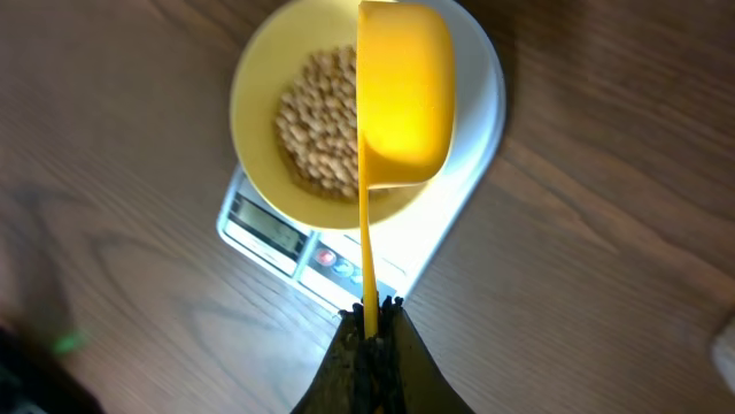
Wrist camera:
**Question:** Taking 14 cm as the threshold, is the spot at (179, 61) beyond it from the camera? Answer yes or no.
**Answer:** Yes

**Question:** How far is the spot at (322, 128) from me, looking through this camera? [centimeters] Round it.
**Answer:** 22

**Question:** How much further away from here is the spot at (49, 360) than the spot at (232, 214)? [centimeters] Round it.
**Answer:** 10

